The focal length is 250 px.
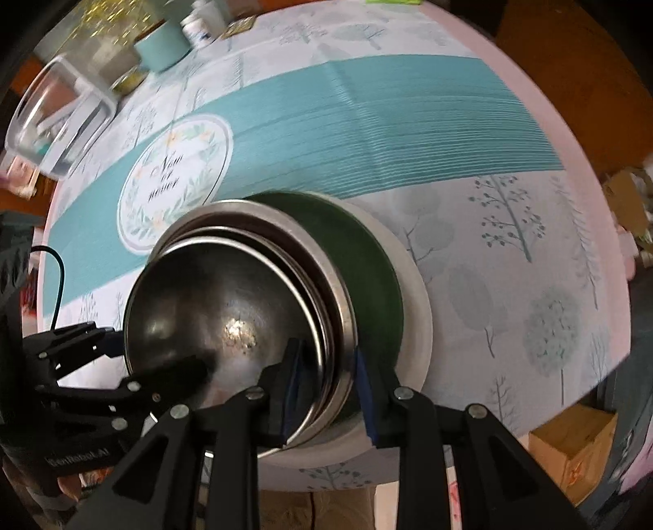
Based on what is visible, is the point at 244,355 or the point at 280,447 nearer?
the point at 280,447

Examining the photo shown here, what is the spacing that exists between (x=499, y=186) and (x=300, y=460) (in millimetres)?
302

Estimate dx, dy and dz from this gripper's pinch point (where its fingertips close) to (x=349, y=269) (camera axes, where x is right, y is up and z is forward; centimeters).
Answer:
(1.3, 4.4, 3.3)

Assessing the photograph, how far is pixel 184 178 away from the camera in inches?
9.39

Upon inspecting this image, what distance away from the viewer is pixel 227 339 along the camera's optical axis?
0.413 feet

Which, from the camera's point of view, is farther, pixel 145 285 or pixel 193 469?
pixel 145 285

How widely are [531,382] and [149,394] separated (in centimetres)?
27.8

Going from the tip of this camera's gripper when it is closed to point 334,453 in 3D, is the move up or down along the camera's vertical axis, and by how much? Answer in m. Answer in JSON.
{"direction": "down", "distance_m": 0.096}

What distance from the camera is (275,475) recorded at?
0.18m

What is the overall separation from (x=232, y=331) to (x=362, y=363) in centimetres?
7.2

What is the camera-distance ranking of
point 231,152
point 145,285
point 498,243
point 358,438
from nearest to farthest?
1. point 145,285
2. point 358,438
3. point 498,243
4. point 231,152

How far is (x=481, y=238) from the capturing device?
0.18 meters

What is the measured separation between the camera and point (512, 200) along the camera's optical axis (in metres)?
0.18

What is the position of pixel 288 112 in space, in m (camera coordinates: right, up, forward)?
(-0.044, 0.190, 0.233)

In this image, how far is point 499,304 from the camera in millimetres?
174

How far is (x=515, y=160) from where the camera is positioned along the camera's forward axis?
189mm

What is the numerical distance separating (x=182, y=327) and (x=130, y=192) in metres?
0.28

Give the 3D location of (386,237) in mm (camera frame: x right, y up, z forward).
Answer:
(44, 32, 180)

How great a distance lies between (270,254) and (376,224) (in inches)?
4.09

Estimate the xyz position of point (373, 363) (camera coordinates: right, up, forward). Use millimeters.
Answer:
(19, -34, 98)

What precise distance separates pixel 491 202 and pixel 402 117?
0.12m

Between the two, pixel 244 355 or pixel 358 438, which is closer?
pixel 244 355

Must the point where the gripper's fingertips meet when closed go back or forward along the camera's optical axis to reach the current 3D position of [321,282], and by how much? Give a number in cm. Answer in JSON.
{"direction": "back", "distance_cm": 2.1}

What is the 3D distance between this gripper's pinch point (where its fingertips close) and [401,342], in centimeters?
5.6

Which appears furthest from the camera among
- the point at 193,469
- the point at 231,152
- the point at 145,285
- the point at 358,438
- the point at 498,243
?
the point at 231,152

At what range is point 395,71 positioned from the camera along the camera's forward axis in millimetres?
226

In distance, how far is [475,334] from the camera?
6.84 inches
